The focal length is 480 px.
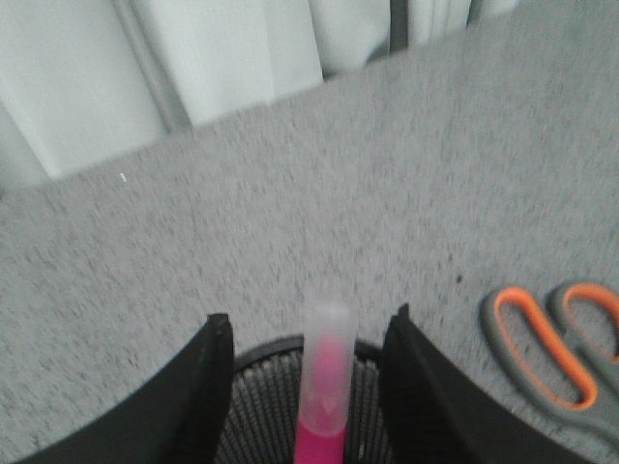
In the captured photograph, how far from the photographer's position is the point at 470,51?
18.24 inches

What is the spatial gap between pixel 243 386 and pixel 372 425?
4.2cm

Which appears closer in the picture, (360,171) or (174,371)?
(174,371)

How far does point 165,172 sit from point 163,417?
301 millimetres

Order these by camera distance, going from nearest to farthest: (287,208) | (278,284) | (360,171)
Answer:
(278,284)
(287,208)
(360,171)

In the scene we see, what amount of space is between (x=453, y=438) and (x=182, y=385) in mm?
43

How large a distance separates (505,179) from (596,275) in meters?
0.088

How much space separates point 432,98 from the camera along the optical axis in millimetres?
410

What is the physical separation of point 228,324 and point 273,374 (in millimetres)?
51

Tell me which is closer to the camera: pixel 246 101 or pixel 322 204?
pixel 322 204

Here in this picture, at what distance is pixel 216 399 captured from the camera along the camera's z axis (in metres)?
0.091

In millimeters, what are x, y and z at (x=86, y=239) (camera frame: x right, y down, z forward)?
(-144, 17, 309)

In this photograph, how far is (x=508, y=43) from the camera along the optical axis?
469 mm

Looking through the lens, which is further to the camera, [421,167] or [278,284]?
[421,167]

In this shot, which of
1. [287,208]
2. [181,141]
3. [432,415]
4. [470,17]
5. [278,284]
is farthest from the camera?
[470,17]

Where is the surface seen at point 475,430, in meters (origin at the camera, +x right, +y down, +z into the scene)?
(0.024, 0.031, 0.069)

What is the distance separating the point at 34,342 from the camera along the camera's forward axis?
258 mm

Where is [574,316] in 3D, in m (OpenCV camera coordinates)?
(0.140, 0.055, 0.254)

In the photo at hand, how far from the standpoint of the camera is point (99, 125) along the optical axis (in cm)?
34.9

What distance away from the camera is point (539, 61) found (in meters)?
0.443

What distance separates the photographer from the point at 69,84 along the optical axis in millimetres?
318

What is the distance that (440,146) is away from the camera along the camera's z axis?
14.32 inches

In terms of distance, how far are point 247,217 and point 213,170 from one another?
5.7cm
